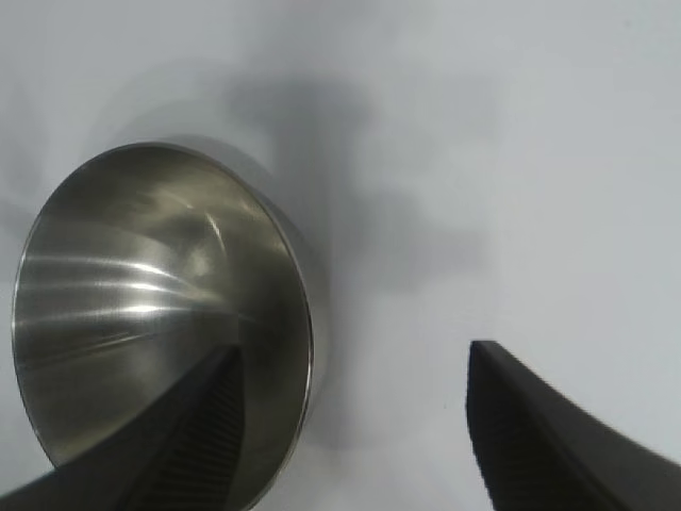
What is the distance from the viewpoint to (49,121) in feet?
1.350

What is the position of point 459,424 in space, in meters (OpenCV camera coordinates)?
(0.062, 0.097, 0.296)

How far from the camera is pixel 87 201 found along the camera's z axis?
0.301m

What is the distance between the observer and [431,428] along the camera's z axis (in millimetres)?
301

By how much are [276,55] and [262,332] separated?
175mm

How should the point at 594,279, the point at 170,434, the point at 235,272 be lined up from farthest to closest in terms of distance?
1. the point at 235,272
2. the point at 594,279
3. the point at 170,434

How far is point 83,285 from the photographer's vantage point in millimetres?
318

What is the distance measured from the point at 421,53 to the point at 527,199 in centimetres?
10.4

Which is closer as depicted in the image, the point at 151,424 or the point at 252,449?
the point at 151,424

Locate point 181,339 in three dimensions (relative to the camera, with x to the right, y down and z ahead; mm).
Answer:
(-104, 61, 350)

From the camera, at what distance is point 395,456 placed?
0.306 m

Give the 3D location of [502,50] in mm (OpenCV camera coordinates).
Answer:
(87, -106, 302)

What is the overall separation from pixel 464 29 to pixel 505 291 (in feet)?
0.487

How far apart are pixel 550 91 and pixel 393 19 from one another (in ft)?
0.331

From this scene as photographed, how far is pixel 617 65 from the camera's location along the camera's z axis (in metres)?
0.282

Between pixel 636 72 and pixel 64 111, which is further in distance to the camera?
pixel 64 111

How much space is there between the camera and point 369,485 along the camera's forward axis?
31.0 centimetres

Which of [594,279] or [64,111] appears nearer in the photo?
[594,279]

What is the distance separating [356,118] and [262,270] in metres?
0.109

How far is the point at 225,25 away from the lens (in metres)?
0.364

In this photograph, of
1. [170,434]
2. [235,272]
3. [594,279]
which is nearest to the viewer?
[170,434]

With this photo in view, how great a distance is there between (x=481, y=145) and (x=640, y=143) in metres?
0.077

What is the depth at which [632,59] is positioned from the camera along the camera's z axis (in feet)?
0.917
